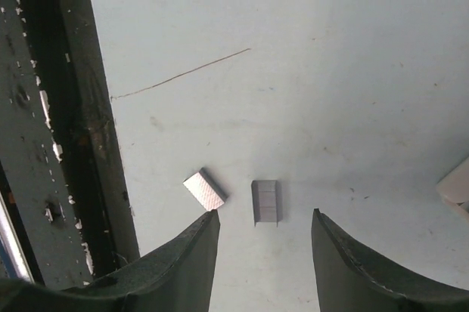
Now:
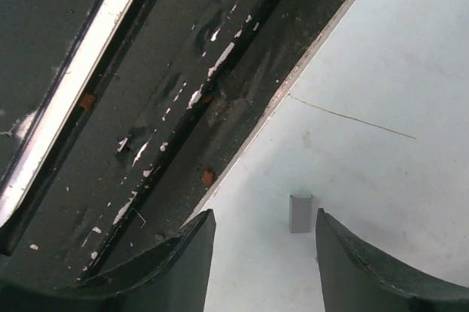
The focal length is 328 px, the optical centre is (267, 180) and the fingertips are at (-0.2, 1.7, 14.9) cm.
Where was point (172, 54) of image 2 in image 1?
[18, 130]
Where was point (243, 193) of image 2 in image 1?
[151, 199]
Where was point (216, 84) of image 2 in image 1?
[74, 126]
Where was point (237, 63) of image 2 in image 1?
[81, 98]
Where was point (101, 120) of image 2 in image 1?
[24, 206]
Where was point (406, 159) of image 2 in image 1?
[259, 75]
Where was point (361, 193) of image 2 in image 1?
[245, 137]
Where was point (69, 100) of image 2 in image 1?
out of view
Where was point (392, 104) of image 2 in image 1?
[198, 35]
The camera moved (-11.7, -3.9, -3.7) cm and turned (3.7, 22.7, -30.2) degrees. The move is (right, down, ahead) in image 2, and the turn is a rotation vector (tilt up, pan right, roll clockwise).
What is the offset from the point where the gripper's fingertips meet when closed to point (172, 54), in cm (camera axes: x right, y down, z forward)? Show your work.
In image 1: (18, 130)
Lens distortion: small
With the camera's turn undone = (18, 130) rotated by (-3.7, -22.7, 30.2) degrees = (-173, -87)
Shift in x = -173 - 172 = -345 px
Pixels from centre = -173 - 267 = -440 px
Depth = (focal length * move right - pixels from centre * move ahead) / shift = (328 * (-11.7) - (-440) * (-3.7)) / (-345) = (-3837.6 - 1628) / (-345) = -5465.6 / (-345) = 15.8 cm
Right of the camera = (x - centre x) * depth / focal length = (172 - 267) * 15.8 / 328 = -4.6 cm
Down from the camera = (y - centre y) * depth / focal length = (54 - 180) * 15.8 / 328 = -6.1 cm
From the fingertips = (right, down, depth) - fingertips = (-4.6, -6.1, 15.8) - (-0.2, 1.7, 14.9) = (-4.4, -7.8, 0.9) cm
Between the fingers? no
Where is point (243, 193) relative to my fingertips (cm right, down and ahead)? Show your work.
In image 1: (151, 199)
Lens distortion: small
With the camera's turn undone = (151, 199) rotated by (-3.7, -22.7, 30.2) degrees = (-21, 110)
Shift in x = -21 - 243 = -264 px
Pixels from centre = -21 - 267 = -288 px
Depth = (focal length * move right - pixels from centre * move ahead) / shift = (328 * (-11.7) - (-288) * (-3.7)) / (-264) = (-3837.6 - 1065.6) / (-264) = -4903.2 / (-264) = 18.6 cm
Right of the camera = (x - centre x) * depth / focal length = (243 - 267) * 18.6 / 328 = -1.4 cm
Down from the camera = (y - centre y) * depth / focal length = (193 - 180) * 18.6 / 328 = 0.7 cm
From the fingertips = (right, down, depth) - fingertips = (-1.4, 0.7, 18.6) - (-0.2, 1.7, 14.9) = (-1.2, -1.0, 3.7) cm
Between the fingers? no
